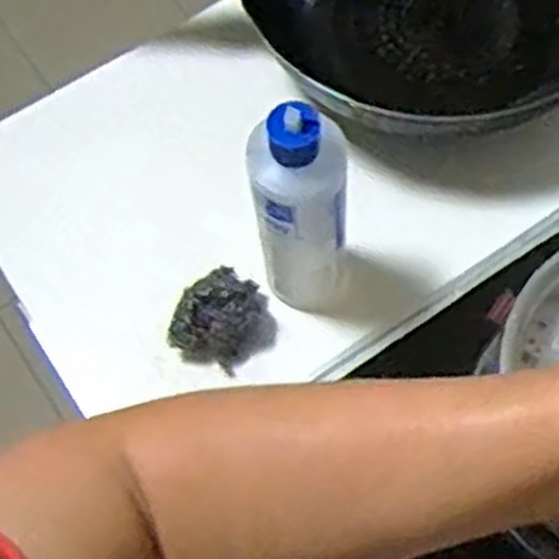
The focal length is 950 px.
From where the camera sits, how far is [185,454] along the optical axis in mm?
381

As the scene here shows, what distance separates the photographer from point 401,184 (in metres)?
0.810

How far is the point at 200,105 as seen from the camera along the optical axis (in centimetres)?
94.0

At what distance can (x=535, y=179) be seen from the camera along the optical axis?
849mm

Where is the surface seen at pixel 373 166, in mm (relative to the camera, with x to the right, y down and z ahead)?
(77, -93, 789)

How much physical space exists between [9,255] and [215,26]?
29.4 cm

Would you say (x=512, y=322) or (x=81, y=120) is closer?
(x=512, y=322)

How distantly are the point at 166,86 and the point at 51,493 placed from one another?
0.603 meters

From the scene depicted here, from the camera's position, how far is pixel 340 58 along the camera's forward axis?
835mm

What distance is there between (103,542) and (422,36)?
0.577 meters

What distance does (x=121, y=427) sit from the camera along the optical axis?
1.267 feet

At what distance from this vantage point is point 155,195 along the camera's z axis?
0.964 meters

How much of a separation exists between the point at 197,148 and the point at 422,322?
0.323 meters

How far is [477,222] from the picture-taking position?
853 millimetres

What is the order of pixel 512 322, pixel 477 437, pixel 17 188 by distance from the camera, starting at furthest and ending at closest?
pixel 17 188 → pixel 512 322 → pixel 477 437

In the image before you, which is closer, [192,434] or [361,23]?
[192,434]

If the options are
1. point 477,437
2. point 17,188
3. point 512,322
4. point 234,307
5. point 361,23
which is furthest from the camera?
point 17,188

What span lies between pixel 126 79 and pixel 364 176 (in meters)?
0.263

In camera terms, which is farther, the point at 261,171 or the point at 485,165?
the point at 485,165

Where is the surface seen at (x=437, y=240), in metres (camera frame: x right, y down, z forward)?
(0.141, -0.035, 0.849)

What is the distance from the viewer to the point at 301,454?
1.208 feet

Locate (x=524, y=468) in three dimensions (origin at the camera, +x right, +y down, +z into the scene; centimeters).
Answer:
(9.1, 7.0, 34.8)

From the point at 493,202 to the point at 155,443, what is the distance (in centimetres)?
53.9
